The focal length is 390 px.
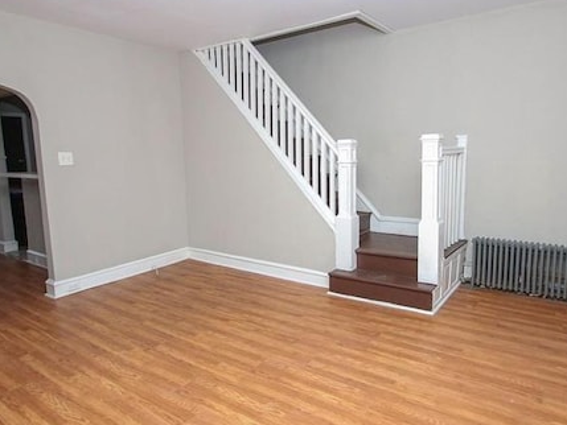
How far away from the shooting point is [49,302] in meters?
3.80

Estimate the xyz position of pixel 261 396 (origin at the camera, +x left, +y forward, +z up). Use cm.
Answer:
(13, 229, -106)

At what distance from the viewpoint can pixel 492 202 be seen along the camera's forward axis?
3873 mm

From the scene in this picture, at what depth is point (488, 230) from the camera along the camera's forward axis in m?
3.93

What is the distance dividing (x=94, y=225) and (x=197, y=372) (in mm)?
2364

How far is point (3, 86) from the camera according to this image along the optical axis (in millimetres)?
3458

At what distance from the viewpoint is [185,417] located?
2.13 m

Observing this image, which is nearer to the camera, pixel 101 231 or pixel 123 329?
pixel 123 329

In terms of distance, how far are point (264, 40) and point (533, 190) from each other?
3276mm

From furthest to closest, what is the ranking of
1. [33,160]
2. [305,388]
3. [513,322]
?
[33,160] > [513,322] > [305,388]

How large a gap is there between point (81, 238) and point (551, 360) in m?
4.18

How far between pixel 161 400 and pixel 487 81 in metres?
3.86

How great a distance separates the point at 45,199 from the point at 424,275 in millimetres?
3596

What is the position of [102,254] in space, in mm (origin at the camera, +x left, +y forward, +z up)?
(1951, 4299, -444)

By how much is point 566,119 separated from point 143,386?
3.96 meters

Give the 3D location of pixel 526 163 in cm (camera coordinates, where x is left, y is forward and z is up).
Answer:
(-229, 365, 47)

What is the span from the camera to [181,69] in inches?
192

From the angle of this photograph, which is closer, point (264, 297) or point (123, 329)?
point (123, 329)

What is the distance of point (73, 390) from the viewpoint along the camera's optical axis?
7.90ft

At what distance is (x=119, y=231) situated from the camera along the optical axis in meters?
4.45

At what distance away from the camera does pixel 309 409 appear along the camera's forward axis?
216 cm

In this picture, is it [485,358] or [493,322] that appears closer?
[485,358]

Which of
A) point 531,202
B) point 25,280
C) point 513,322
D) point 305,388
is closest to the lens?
point 305,388
